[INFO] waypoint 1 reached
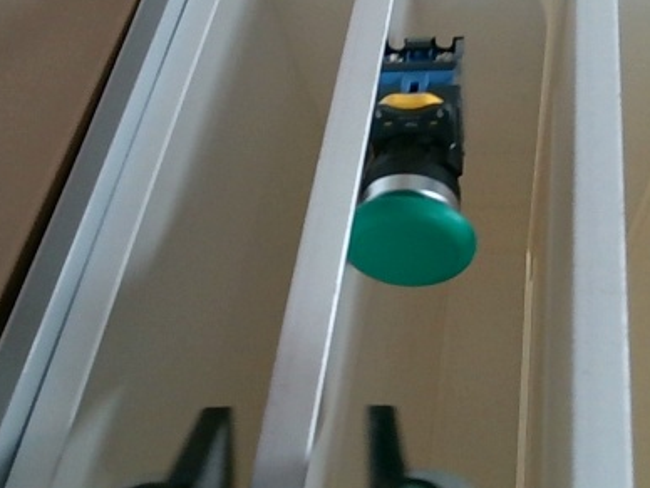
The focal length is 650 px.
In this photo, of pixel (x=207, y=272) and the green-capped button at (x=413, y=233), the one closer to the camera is the green-capped button at (x=413, y=233).
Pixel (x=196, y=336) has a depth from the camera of twenty-three centimetres.
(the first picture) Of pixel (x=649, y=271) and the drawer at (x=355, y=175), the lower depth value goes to the drawer at (x=355, y=175).
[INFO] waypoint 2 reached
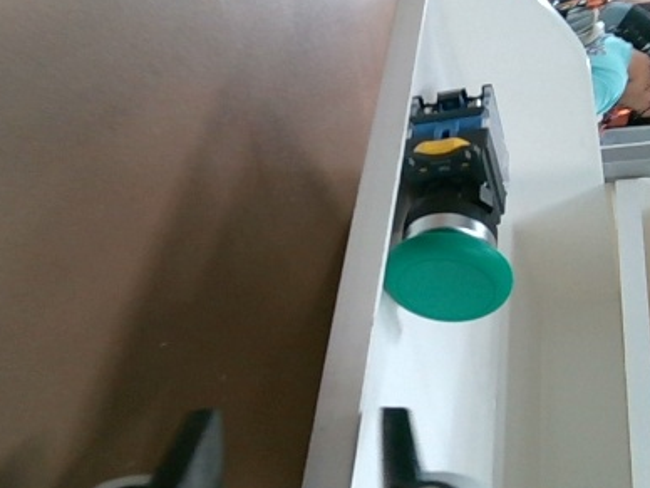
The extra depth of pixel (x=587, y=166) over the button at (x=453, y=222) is fourteen centimetres.
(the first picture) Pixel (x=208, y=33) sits twenty-three centimetres from the camera.
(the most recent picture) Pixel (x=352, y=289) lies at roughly nineteen centimetres from the camera.
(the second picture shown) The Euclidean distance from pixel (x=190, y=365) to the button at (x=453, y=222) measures eleven centimetres.
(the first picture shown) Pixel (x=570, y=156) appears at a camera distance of seventeen centimetres.
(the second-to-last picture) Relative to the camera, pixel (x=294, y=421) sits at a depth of fourteen centimetres.
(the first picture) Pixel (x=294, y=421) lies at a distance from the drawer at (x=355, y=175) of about seven centimetres.
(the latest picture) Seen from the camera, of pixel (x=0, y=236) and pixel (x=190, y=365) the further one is pixel (x=190, y=365).
